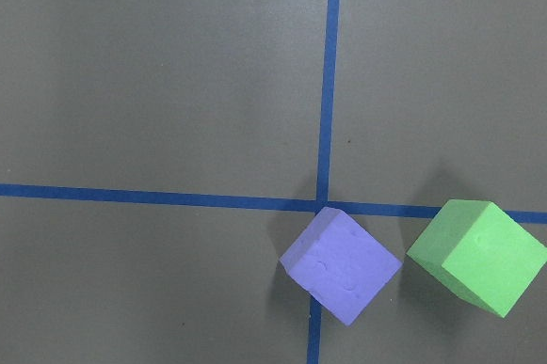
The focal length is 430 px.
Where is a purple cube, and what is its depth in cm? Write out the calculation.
Position in the image: (341, 263)
Edge pixels: (303, 231), (374, 295)
Size in pixels = √((374 - 303)² + (295 - 231)²) = 96 px
True size ≈ 7.3 cm
Depth = focal length · true size / size in pixels = 430 · 7.3 / 96 = 32.7 cm
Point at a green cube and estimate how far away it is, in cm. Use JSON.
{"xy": [477, 256], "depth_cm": 31.1}
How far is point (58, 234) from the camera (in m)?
0.360
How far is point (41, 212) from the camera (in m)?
0.360
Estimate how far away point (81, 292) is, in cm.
36.0
